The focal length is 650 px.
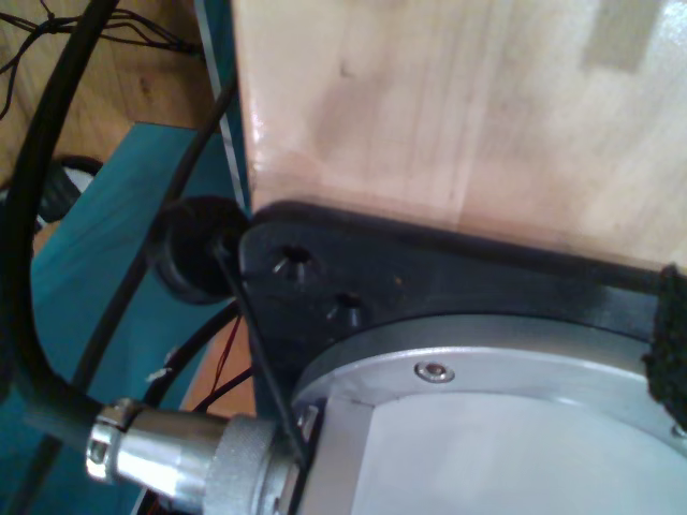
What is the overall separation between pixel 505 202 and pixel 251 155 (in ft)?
0.159

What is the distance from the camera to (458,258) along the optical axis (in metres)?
0.124

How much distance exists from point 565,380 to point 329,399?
0.054m

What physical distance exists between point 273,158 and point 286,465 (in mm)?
72

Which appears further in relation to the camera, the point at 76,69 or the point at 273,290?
the point at 76,69

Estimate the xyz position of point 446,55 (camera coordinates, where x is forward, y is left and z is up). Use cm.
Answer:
(10.1, -1.6, 3.2)

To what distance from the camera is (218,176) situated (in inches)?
41.22

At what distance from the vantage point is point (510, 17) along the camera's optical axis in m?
0.095

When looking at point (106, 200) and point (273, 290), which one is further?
point (106, 200)

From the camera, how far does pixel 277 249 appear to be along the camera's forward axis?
0.446 ft

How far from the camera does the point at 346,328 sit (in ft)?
0.496

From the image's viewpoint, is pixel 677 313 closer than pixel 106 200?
Yes

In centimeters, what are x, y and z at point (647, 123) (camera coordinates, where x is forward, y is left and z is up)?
(10.2, -4.8, 2.1)

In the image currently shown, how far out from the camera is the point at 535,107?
10.4 centimetres

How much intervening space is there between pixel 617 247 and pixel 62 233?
98.1 centimetres

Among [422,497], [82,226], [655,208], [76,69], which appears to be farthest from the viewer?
[82,226]

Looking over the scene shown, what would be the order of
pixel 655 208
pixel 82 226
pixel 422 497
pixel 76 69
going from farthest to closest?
pixel 82 226
pixel 76 69
pixel 422 497
pixel 655 208

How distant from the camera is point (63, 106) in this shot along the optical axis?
0.777 ft

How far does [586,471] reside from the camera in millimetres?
131

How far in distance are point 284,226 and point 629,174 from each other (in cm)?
6.3

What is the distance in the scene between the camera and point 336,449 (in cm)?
14.7

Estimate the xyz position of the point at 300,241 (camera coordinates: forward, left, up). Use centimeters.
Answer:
(13.2, 0.8, 0.4)

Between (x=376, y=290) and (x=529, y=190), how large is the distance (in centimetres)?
3.8
